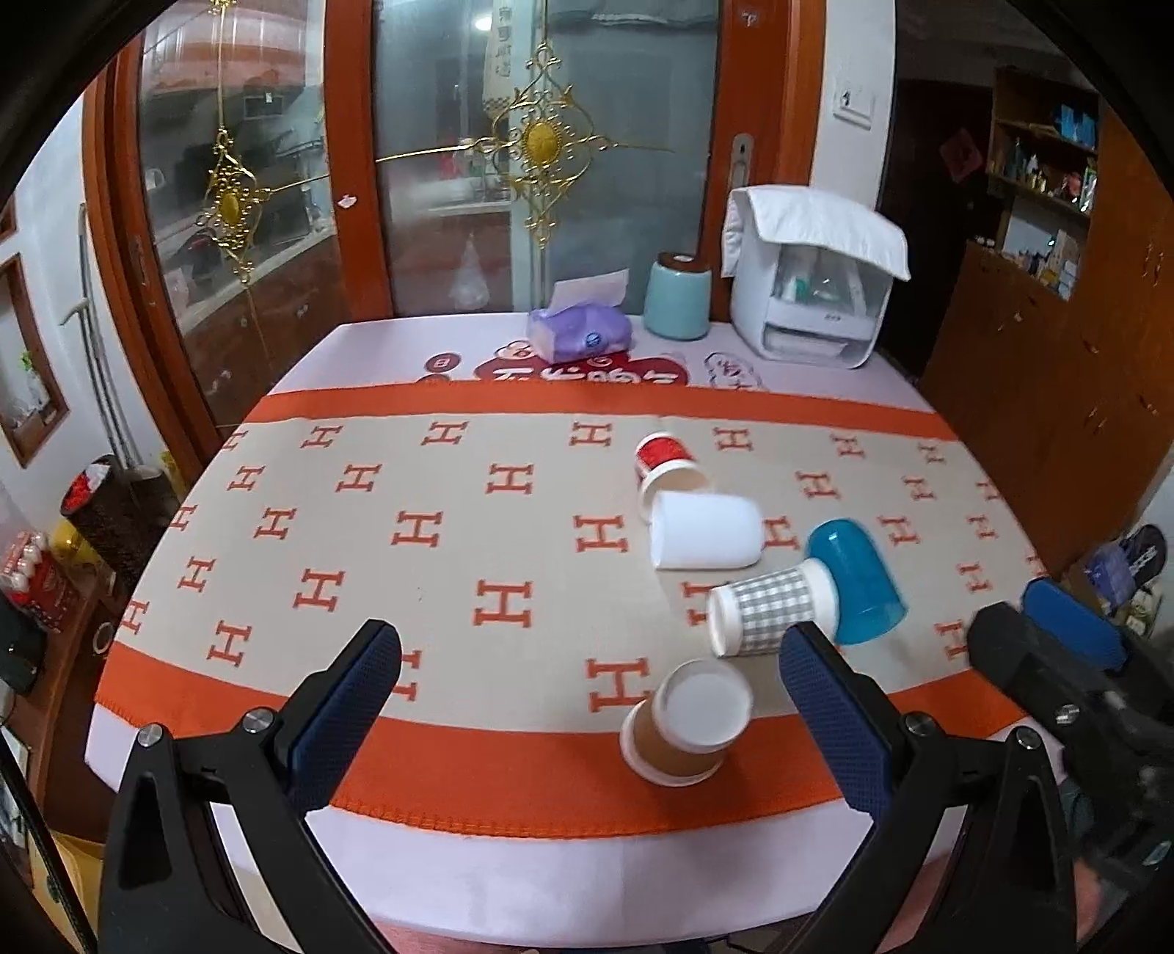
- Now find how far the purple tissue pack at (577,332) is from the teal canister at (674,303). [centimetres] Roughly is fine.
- They're about 18cm apart.
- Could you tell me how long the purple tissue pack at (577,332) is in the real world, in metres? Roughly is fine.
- close to 0.16m
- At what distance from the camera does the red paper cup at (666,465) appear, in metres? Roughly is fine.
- Approximately 0.38m.
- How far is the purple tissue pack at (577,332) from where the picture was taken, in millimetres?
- Estimated at 619mm.
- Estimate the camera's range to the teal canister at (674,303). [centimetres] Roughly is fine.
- Maybe 67cm.
